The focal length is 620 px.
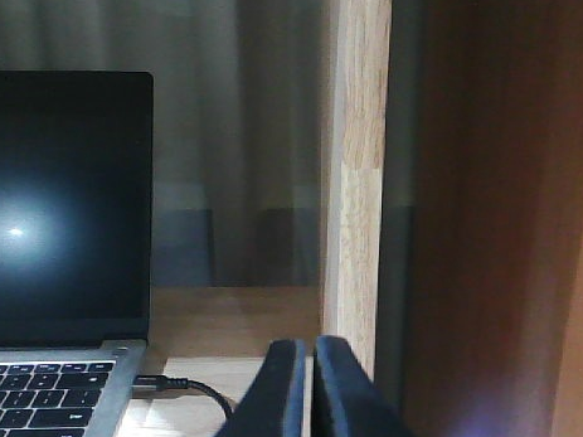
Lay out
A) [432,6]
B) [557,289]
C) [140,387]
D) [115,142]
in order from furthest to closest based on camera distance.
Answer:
[432,6] > [115,142] > [140,387] > [557,289]

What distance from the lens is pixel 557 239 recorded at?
38.0cm

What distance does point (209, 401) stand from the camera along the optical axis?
436mm

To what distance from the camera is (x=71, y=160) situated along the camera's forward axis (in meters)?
0.503

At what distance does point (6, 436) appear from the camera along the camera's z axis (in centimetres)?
39.0

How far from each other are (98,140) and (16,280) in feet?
0.414

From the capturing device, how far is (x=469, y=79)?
54.7 cm

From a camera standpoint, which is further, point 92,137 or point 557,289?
point 92,137

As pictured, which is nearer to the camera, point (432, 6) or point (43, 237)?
point (43, 237)

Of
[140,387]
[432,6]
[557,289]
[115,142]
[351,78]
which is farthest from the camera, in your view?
[432,6]

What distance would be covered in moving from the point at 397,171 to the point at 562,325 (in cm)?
33.9

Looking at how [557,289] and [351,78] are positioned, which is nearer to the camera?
[351,78]

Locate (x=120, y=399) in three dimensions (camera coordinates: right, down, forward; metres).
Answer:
(-0.114, 0.122, 0.421)

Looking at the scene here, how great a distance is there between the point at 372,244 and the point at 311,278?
363 mm

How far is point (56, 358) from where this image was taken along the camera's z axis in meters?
0.470

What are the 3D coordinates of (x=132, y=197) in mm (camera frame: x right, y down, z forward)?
(-125, -17, 501)

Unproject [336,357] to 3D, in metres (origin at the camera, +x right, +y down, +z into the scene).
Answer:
(0.008, 0.024, 0.106)

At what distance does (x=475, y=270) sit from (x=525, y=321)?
11.1 centimetres

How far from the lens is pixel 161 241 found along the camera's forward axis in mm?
636

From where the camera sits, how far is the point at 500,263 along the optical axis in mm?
472

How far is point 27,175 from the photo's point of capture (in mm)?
502

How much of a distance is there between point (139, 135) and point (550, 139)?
1.013 ft
